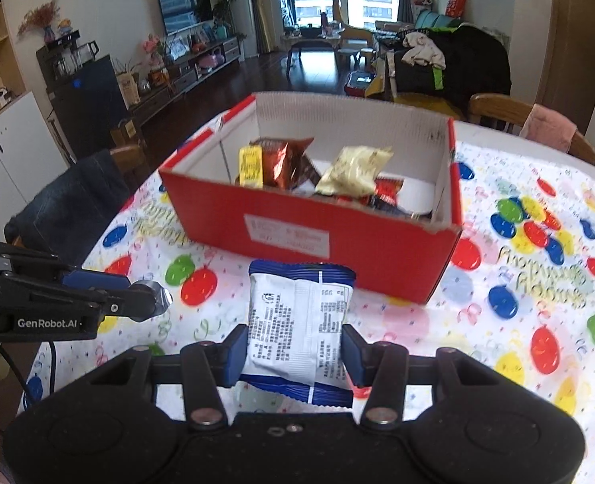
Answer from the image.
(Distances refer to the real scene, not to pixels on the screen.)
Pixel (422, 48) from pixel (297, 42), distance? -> Approximately 70.5in.
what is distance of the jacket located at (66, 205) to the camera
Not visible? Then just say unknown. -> That's 17.8in.
